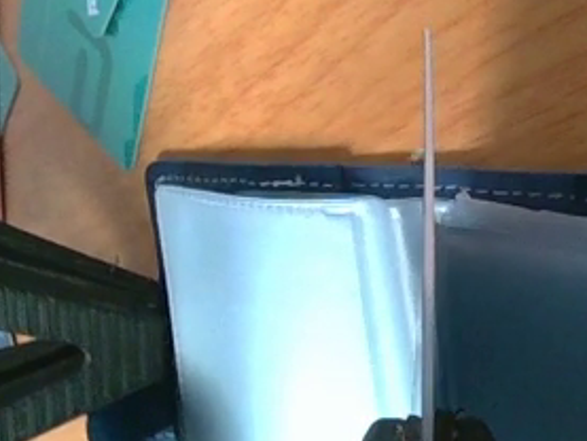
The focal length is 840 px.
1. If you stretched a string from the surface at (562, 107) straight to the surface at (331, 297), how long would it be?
50 millimeters.
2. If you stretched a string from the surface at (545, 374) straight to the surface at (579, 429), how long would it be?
8 millimeters.
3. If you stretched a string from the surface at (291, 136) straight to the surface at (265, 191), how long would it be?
12 millimeters.
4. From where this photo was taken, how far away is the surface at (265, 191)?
149 millimeters.
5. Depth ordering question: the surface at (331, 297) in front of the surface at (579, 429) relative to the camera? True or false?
False.
